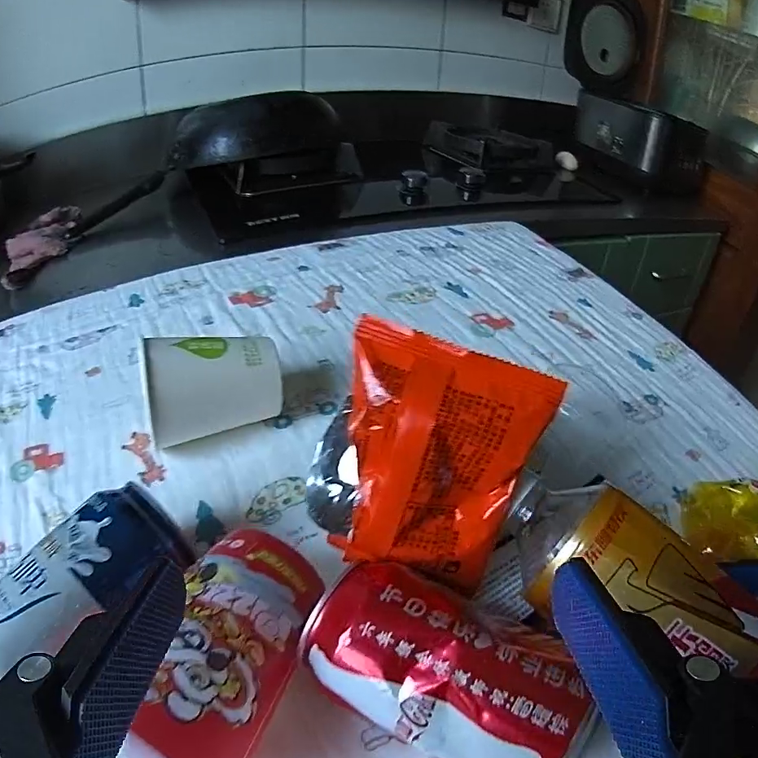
In a y-up frame laid over the photo, is the y component of the offset vector from the red cola can at <497, 703> toward the blue can at <90, 563> positive or negative?
A. positive
B. negative
A. positive
With x increasing to the right across the image, is the x-coordinate of the red cola can at <497, 703> less than that of the white paper cup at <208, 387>?
A. no
B. yes
A. no
To slide the white paper cup toward the blue can at <90, 563>, which way should I push it, left or right, from the camera's view?
A. right
B. left
B. left
If something struck the blue can at <90, 563> on its left as seen in the photo, would the blue can at <90, 563> move toward the edge or the middle of the frame?
A. the edge
B. the middle
B. the middle
Suppose a toy car drives from the red cola can at <497, 703> straight to the photo's right side. Does it have to cross the middle of the photo?
A. yes
B. no
B. no
Rejecting the object shown higher in the frame, which of the blue can at <90, 563> or the white paper cup would be chosen?
A. the white paper cup
B. the blue can
B. the blue can
